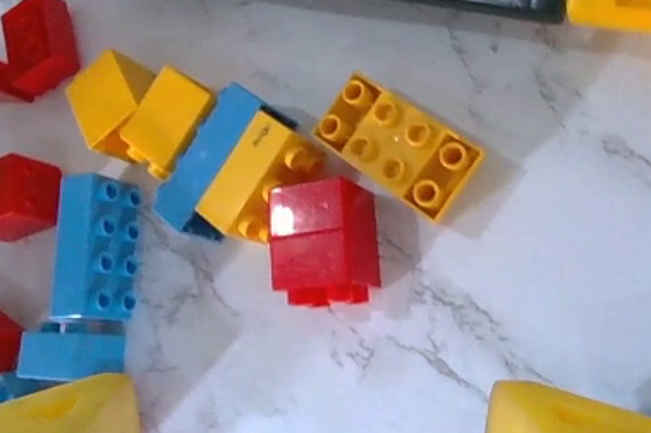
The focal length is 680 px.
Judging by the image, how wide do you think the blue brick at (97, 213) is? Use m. 0.035
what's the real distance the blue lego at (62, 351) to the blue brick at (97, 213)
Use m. 0.059
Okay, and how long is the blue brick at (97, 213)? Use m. 0.062
